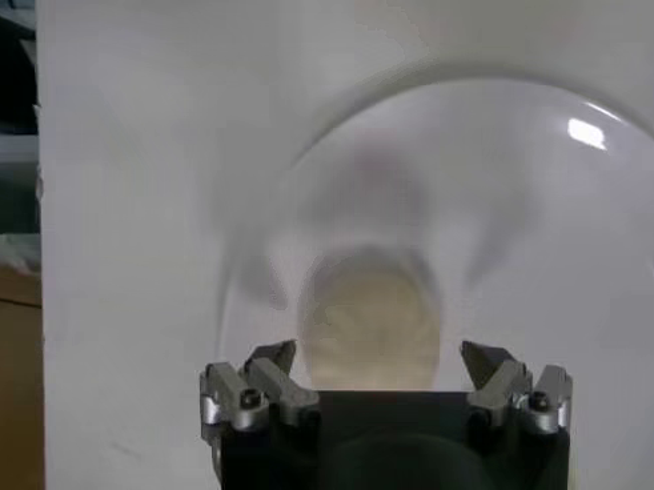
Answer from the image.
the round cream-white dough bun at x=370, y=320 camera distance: 26.0 cm
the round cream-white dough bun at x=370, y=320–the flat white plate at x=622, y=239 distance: 17.1 cm
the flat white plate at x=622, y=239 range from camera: 26.5 cm
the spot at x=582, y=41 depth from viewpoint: 27.4 cm
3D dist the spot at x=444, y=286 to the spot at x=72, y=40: 27.1 cm
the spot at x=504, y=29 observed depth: 27.4 cm
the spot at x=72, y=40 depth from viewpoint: 27.5 cm
